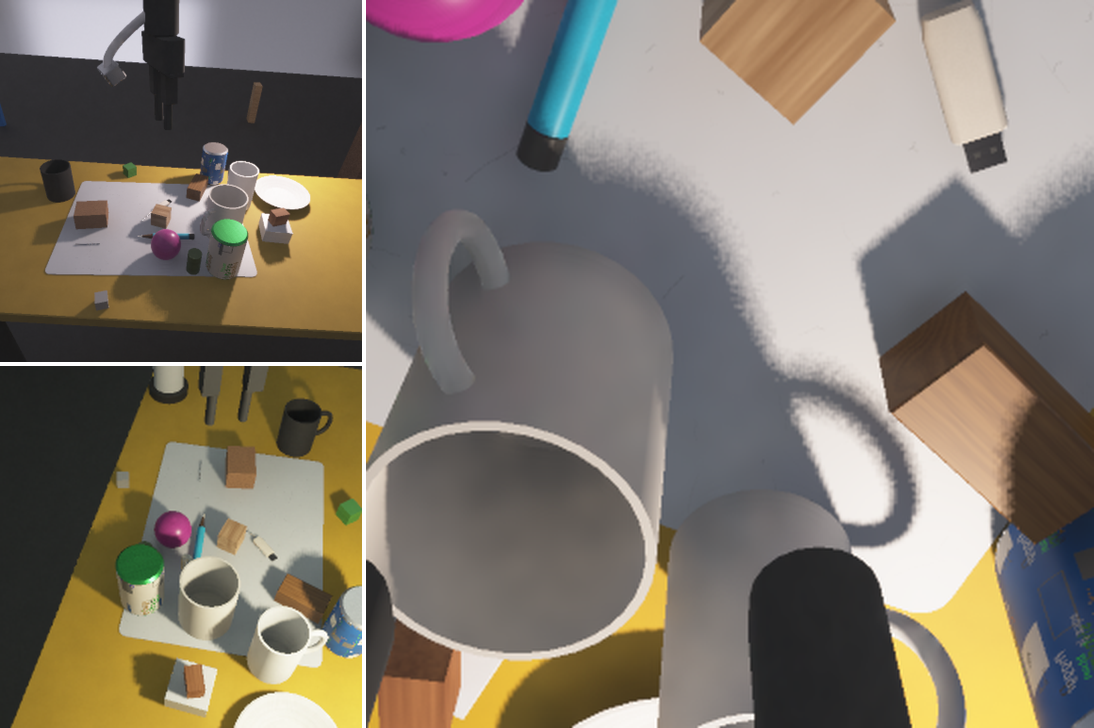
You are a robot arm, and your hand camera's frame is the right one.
| nearer of the point at column 993, row 298 and the block at column 791, row 46 | the block at column 791, row 46 |
| the mug at column 513, row 502 z-depth | 42.1 cm |
| measured depth of the plug at column 965, row 84 | 37.0 cm |
| range to the point at column 541, row 536 | 40.8 cm |
| the point at column 1052, row 410 distance to camera | 40.2 cm |
| camera range to the point at column 1049, row 683 | 40.5 cm |
